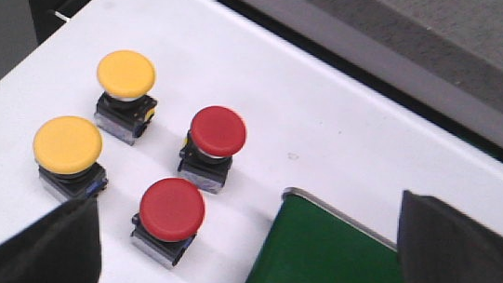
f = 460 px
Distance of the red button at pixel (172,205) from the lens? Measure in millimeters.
Around 267 millimeters
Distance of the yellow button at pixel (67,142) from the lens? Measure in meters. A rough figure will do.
Around 0.27 meters
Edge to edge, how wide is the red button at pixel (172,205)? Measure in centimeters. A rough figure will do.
Around 4 centimeters
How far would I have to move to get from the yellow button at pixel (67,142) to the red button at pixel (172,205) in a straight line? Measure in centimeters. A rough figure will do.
Around 7 centimeters
